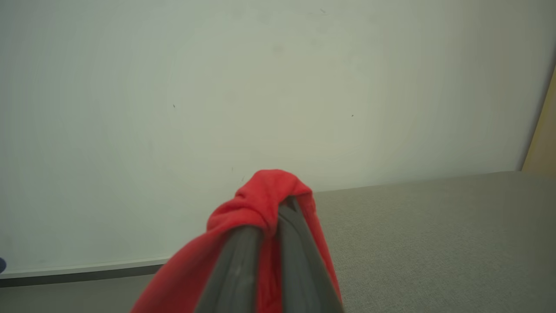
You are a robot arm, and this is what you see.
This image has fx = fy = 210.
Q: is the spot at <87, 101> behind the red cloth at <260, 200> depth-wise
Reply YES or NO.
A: YES
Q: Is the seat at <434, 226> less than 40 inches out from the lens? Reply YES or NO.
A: YES
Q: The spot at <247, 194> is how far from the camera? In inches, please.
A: About 3.3 inches
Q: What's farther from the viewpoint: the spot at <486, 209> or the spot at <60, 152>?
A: The spot at <60, 152>
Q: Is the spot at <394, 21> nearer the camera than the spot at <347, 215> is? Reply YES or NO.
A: NO
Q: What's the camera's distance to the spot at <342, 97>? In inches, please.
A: About 25.8 inches
